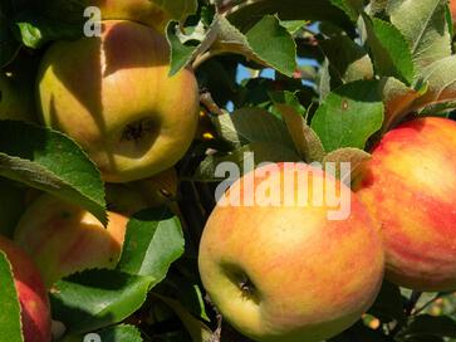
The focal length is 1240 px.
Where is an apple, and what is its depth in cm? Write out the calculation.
Pixel: (290, 258)
Edges: (214, 210), (369, 306)
Size in pixels = √((369 - 214)² + (306 - 210)²) = 182 px
Real size ≈ 7.5 cm
Distance from the camera = focal length · real size / size in pixels = 1240 · 7.5 / 182 = 51.1 cm
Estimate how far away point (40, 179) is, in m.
0.498
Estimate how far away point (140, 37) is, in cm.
53.6
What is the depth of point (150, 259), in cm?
53.9
